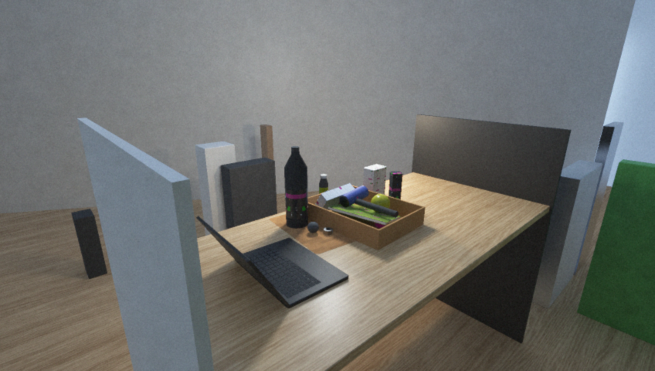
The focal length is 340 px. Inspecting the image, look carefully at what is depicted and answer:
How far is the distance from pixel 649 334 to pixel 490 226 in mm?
1296

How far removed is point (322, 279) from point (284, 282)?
0.107 m

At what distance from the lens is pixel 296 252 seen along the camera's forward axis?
3.634 feet

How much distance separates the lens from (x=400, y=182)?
56.92 inches

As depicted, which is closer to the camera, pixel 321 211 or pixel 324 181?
pixel 321 211

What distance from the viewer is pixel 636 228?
1727mm

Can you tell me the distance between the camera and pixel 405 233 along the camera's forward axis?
4.126ft

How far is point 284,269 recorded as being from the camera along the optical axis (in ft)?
3.309

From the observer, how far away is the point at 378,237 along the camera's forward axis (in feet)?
3.706

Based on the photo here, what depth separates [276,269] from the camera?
3.309 ft

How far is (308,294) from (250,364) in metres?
0.241

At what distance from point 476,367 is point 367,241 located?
3.311 feet

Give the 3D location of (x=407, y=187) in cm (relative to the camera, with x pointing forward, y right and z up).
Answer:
(179.2, 42.4, -1.0)

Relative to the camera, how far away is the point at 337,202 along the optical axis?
142.3 centimetres

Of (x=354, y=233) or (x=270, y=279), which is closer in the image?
(x=270, y=279)

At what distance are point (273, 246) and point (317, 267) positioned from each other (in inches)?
7.78

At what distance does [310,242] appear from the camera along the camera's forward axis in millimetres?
1199

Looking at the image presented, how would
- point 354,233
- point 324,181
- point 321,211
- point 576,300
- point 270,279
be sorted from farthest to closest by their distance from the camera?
point 576,300, point 324,181, point 321,211, point 354,233, point 270,279

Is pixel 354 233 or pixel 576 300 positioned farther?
pixel 576 300

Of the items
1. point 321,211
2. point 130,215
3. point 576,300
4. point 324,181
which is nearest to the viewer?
point 130,215

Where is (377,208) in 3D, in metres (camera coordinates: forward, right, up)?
(1.300, 0.192, -0.088)

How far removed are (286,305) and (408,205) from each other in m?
0.712

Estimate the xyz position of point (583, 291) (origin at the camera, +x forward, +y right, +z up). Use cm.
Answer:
(196.2, 148.8, -61.7)
